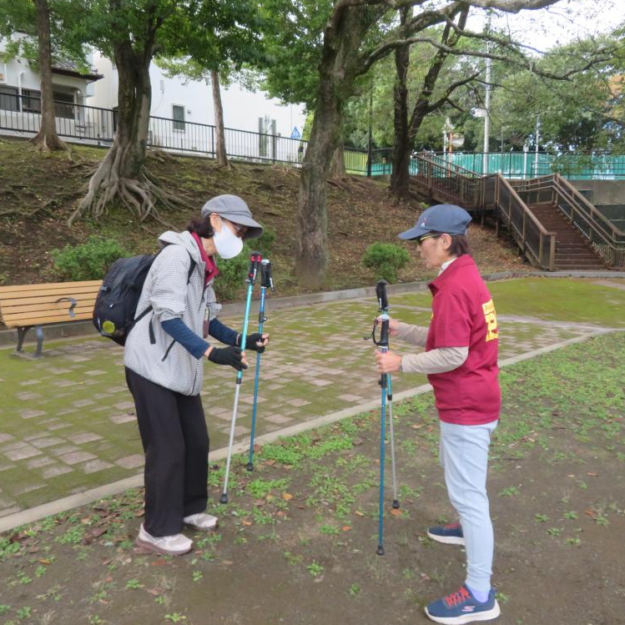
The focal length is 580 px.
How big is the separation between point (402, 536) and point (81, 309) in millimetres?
5856

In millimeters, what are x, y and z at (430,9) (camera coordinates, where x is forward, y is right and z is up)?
(13237, 2704, 6964)

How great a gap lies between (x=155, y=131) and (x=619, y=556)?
85.1 feet

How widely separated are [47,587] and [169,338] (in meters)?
1.30

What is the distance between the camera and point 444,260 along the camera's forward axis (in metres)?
2.62

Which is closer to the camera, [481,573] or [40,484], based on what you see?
[481,573]

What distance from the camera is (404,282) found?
14.2m

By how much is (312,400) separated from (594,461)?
2.47m

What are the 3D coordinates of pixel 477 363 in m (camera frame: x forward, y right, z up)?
(2.51, 0.72, -0.22)

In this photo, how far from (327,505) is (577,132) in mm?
39054

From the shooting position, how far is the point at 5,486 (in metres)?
3.73

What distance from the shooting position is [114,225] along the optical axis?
43.6 feet

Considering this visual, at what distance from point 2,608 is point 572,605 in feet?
8.46

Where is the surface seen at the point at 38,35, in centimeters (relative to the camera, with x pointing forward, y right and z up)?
(1492, -709, 718)

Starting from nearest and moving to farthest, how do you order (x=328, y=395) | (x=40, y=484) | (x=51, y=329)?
(x=40, y=484), (x=328, y=395), (x=51, y=329)

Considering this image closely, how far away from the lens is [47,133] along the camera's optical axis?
53.2ft

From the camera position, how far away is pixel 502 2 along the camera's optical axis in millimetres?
8844

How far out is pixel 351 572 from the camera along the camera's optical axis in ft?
9.49

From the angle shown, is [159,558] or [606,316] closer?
[159,558]

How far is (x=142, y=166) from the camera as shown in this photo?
15168 mm

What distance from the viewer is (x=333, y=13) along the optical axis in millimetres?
11612

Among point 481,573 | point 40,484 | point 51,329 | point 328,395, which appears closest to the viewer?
point 481,573

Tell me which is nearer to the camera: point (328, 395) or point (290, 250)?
point (328, 395)
